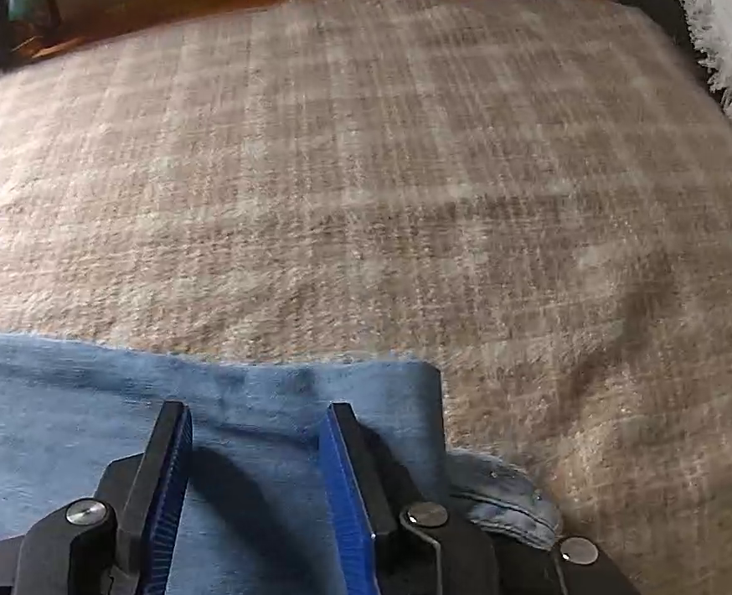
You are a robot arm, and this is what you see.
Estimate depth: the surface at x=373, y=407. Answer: Estimated at 0.123 m.
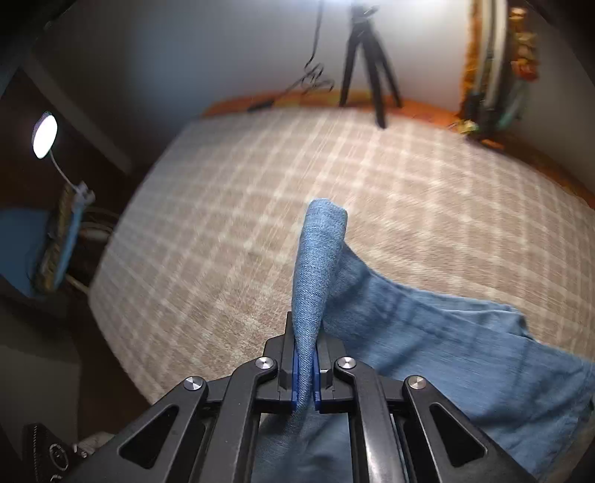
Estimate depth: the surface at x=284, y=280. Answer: Estimated at 0.252 m.
